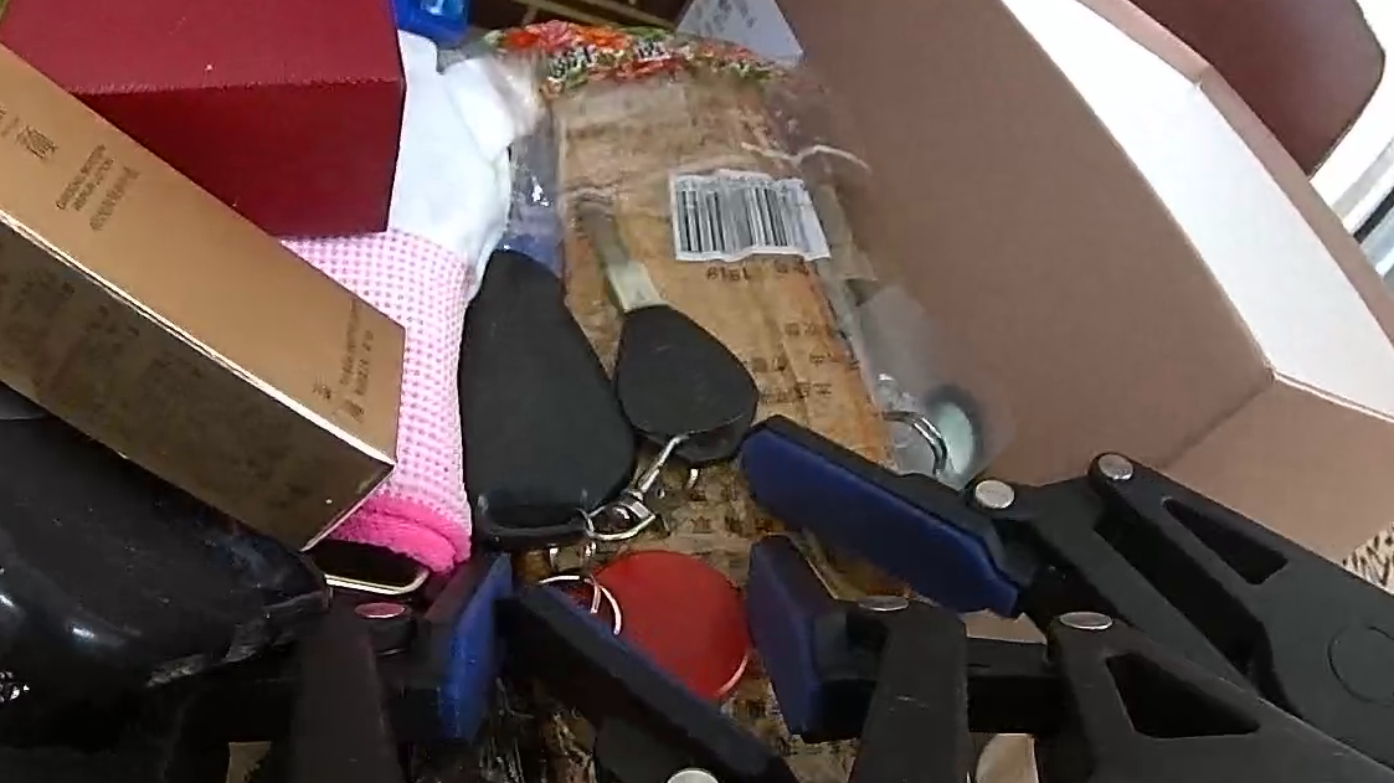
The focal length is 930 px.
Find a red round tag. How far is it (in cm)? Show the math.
Location: (677, 623)
Endpoints: (616, 558), (746, 667)
Apparent size = sqrt((746 - 616)^2 + (667 - 558)^2) = 170 px
Real size: about 2.9 cm
Distance from the camera = focal length * real size / apparent size = 930 * 2.9 / 170 = 15.9 cm
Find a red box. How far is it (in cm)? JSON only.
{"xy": [217, 52], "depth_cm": 12.2}
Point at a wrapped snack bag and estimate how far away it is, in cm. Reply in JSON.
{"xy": [714, 201], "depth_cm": 21.3}
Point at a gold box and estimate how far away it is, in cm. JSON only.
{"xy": [118, 276], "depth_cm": 9.5}
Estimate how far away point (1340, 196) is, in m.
0.663
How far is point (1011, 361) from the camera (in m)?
0.187
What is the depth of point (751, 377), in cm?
18.5
